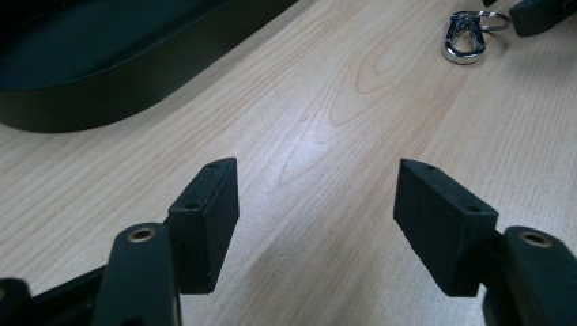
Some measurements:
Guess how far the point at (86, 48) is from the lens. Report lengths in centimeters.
About 20.2 cm.
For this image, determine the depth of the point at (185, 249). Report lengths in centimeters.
About 7.0 cm.
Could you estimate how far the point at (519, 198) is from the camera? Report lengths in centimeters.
About 13.0 cm.
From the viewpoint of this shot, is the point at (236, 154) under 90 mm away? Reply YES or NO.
NO.
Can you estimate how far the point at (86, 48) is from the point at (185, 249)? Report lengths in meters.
About 0.202 m.
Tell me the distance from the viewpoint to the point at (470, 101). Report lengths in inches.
About 6.5 in.
